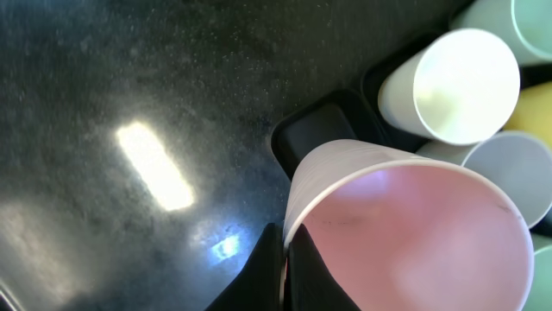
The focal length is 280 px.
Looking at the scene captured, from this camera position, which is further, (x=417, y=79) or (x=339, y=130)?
(x=339, y=130)

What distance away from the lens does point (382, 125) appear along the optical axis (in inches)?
10.29

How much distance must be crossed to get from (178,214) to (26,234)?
0.451 ft

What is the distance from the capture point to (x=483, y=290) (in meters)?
0.091

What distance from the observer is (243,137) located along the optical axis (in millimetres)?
271

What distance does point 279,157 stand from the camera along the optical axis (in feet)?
0.904

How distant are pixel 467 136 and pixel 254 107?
6.89 inches

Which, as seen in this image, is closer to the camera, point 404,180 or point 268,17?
point 404,180

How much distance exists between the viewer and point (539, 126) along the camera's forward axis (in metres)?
0.214

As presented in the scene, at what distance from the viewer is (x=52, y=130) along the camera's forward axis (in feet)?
0.830

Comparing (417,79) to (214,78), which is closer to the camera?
(417,79)

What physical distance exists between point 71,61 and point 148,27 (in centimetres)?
7.6

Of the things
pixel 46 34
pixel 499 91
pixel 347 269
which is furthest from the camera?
pixel 46 34

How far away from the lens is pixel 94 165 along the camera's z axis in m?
0.258

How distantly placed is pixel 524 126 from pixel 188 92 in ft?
0.948

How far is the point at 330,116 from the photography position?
276 millimetres

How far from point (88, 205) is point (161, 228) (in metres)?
0.070

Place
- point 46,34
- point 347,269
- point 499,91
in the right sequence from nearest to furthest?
point 347,269, point 499,91, point 46,34

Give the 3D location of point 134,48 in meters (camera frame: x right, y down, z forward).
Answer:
(-0.125, -0.099, 0.256)

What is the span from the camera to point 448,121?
20.4 cm

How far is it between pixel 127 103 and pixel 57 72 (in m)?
0.066

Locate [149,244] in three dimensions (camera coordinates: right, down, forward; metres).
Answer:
(-0.116, 0.085, 0.269)

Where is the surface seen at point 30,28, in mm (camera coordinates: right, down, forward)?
(-212, -113, 246)
